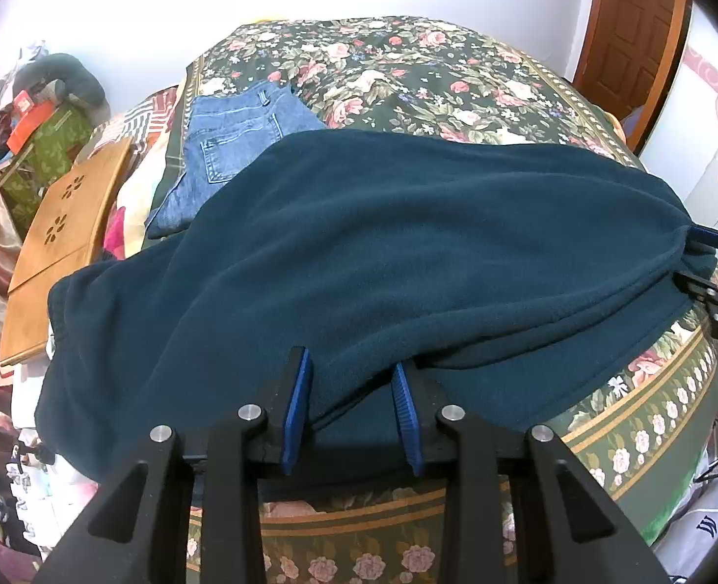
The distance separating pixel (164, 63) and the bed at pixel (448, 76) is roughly 139.1cm.
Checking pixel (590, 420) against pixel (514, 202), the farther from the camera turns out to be pixel (514, 202).
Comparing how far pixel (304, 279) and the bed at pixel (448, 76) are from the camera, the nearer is pixel (304, 279).
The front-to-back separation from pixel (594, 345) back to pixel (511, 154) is 10.4cm.
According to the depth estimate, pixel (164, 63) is 87.8cm from the camera.
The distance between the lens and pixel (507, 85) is 36.0cm.
